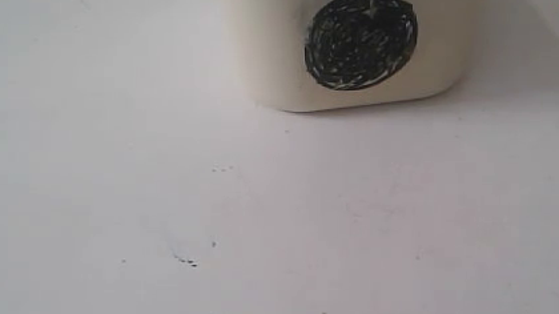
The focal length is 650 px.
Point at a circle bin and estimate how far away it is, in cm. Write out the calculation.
Pixel: (353, 11)
Edges: (224, 14), (477, 14)
Size in pixels = 477 - 224 = 253 px
True size ≈ 14.8 cm
Depth = focal length * true size / size in pixels = 650 * 14.8 / 253 = 38.0 cm
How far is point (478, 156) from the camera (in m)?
0.383
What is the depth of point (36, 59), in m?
0.470
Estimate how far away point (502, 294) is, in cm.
30.4
